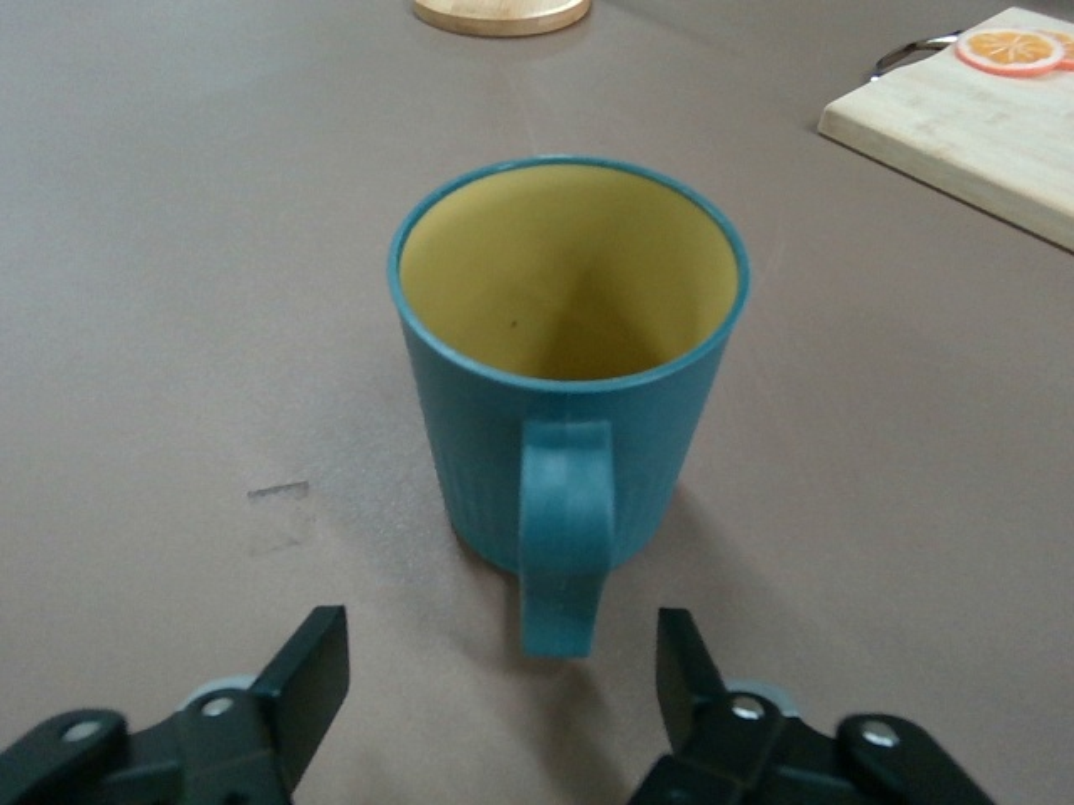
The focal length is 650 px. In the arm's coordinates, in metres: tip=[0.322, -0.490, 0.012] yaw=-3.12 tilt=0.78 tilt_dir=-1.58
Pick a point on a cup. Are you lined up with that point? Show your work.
Cup: at (571, 436)
Spot straight below the gripper: (504, 683)
Gap right in the picture: about 0.015 m
Gap up in the picture: about 0.020 m
Picture right, in the arm's axes = (cos(yaw), sin(yaw)) = (cos(-3.12), sin(-3.12)) = (-1.000, -0.022)
Picture up, in the arm's axes = (-sin(yaw), cos(yaw)) = (0.022, -1.000)
Move = gap right * picture right + gap up * picture up = 0.015 * (-1.000, -0.022) + 0.020 * (0.022, -1.000) = (-0.015, -0.020) m
Target = tip + move = (0.322, -0.490) + (-0.015, -0.020) = (0.307, -0.510) m
Distance to move = sqrt((-0.015)^2 + (-0.020)^2) = 0.025 m
Lined up (within 0.02 m)? 0.025 >= 0.02, so no
